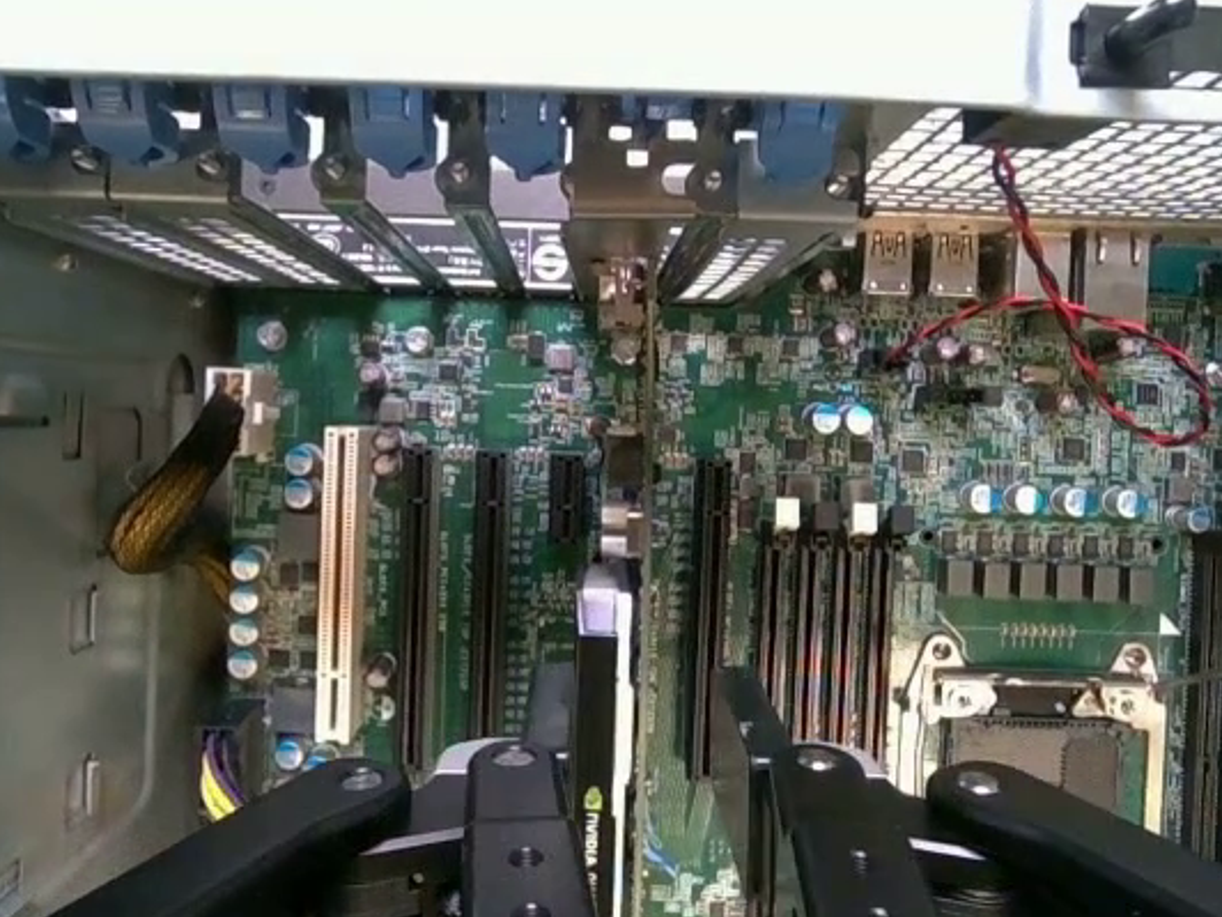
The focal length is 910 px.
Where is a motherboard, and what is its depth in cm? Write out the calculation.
Location: (938, 552)
Edges: (227, 614), (1194, 581)
Apparent size = sqrt((1194 - 227)^2 + (614 - 581)^2) = 968 px
Actual size: about 27.5 cm
Depth = focal length * actual size / apparent size = 910 * 27.5 / 968 = 25.9 cm
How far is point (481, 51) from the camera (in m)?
0.104
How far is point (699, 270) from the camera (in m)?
0.193
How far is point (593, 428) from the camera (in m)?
0.255
